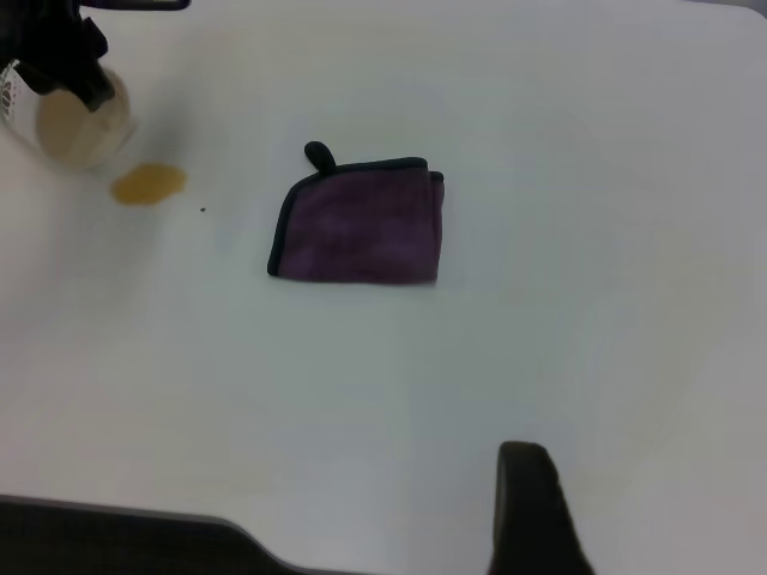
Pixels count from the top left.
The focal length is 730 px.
width (the stain at (150, 182)) (cm): 5.7
the stain at (150, 182) depth value (cm): 61.1
